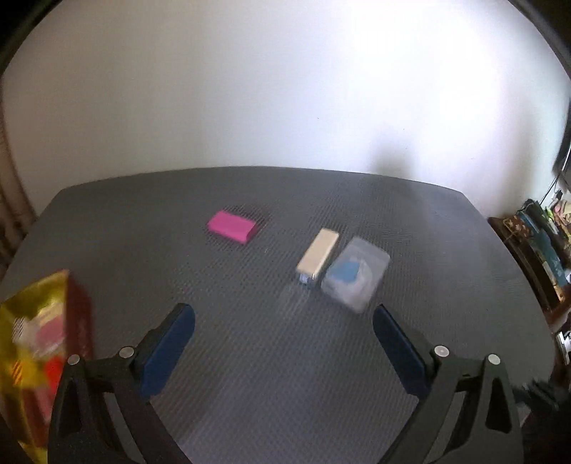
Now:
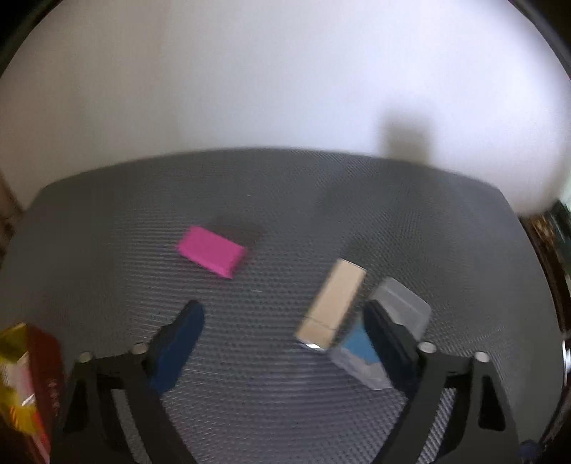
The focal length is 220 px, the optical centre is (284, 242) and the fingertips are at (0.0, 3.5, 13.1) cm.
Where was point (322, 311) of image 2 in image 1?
[310, 259]
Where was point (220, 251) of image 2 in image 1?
[239, 226]
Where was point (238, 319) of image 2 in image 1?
[252, 266]
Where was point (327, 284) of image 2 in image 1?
[313, 243]
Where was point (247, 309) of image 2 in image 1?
[258, 260]
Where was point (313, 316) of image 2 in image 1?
[305, 260]
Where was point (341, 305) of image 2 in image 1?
[324, 254]
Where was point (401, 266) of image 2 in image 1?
[372, 237]
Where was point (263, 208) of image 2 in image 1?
[271, 202]
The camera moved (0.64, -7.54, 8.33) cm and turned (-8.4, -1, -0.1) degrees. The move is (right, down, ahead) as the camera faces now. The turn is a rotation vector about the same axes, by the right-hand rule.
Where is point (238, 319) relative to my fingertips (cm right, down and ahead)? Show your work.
In image 1: (252, 266)
Lens distortion: small
Without the rotation = (252, 266) rotated by (8.4, 1, 0.1) degrees = (256, 234)
Parallax in y = 234 − 319 = -85 px
Pixels from centre = 234 − 242 = -8 px
Depth = (focal length × move down − pixels from centre × move ahead) ÷ parallax = (220 × (-7.54) − (-8) × 8.33) ÷ (-85) = (-1658.8 − (-66.64)) ÷ (-85) = -1592.16 ÷ (-85) = 18.7 cm
Right of the camera ≈ -4.1 cm
Down from the camera ≈ 7.0 cm
From the fingertips = (right, down, depth) − fingertips = (-4.1, 7.0, 18.7) − (0.0, 3.5, 13.1) = (-4.1, 3.5, 5.6) cm
Would the fingertips close on that exact spot? no
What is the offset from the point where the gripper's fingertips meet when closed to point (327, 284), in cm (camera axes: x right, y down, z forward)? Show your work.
In image 1: (313, 243)
Lens distortion: small
Without the rotation = (313, 243) rotated by (8.4, 1, 0.1) degrees = (317, 211)
Parallax in y = 211 − 284 = -73 px
Pixels from centre = 211 − 242 = -31 px
Depth = (focal length × move down − pixels from centre × move ahead) ÷ parallax = (220 × (-7.54) − (-31) × 8.33) ÷ (-73) = (-1658.8 − (-258.23)) ÷ (-73) = -1400.57 ÷ (-73) = 19.2 cm
Right of the camera ≈ 3.9 cm
Down from the camera ≈ 3.8 cm
From the fingertips = (right, down, depth) − fingertips = (3.9, 3.8, 19.2) − (0.0, 3.5, 13.1) = (3.9, 0.3, 6.1) cm
Would the fingertips close on that exact spot? no
